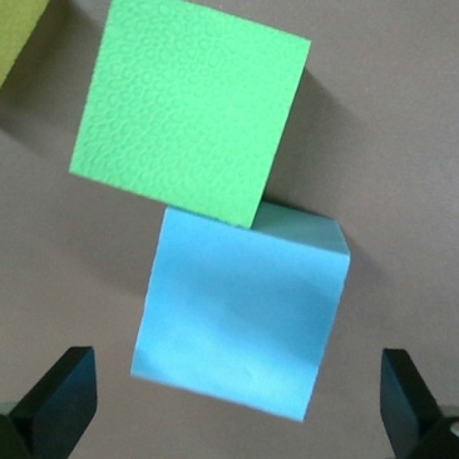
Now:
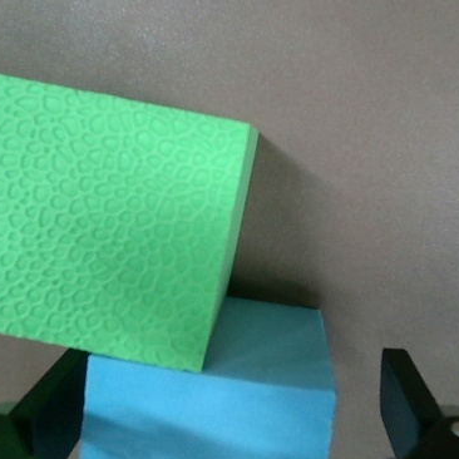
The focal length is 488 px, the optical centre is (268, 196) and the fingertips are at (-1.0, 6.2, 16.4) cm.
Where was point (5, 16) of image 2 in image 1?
out of view
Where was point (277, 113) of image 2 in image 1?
[322, 51]
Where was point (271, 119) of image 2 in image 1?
[316, 56]
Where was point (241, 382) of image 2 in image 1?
[277, 240]
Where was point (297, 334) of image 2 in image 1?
[320, 227]
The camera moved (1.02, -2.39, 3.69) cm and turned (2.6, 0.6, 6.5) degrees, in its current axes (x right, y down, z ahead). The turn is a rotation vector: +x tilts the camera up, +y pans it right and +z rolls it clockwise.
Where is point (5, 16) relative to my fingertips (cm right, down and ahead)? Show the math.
Match in image 1: out of view, so can't triangulate
Depth ≈ 16.8 cm
Right of the camera = (x − centre x) × depth / focal length = (5 − 268) × 16.8 / 488 = -9.1 cm
Down from the camera = (y − centre y) × depth / focal length = (16 − 196) × 16.8 / 488 = -6.2 cm
Offset = (right, down, depth) − fingertips = (-9.1, -6.2, 16.8) − (-1.0, 6.2, 16.4) = (-8.1, -12.4, 0.4) cm
Would closing now pinch that exact spot? no
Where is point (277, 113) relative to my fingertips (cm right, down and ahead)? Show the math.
Match in image 1: (322, 51)
Lens distortion: small
With the camera's turn undone = (322, 51) rotated by (-2.6, -0.6, -6.5) degrees = (301, 70)
Parallax in y = 70 − 113 = -43 px
Pixels from centre = 70 − 196 = -126 px
Depth = (focal length × move down − pixels from centre × move ahead) / parallax = (488 × (-2.39) − (-126) × 3.69) / (-43) = (-1166.32 − (-464.94)) / (-43) = -701.38 / (-43) = 16.3 cm
Right of the camera = (x − centre x) × depth / focal length = (277 − 268) × 16.3 / 488 = 0.3 cm
Down from the camera = (y − centre y) × depth / focal length = (113 − 196) × 16.3 / 488 = -2.8 cm
Offset = (right, down, depth) − fingertips = (0.3, -2.8, 16.3) − (-1.0, 6.2, 16.4) = (1.3, -9.0, -0.1) cm
Would closing now pinch that exact spot? no
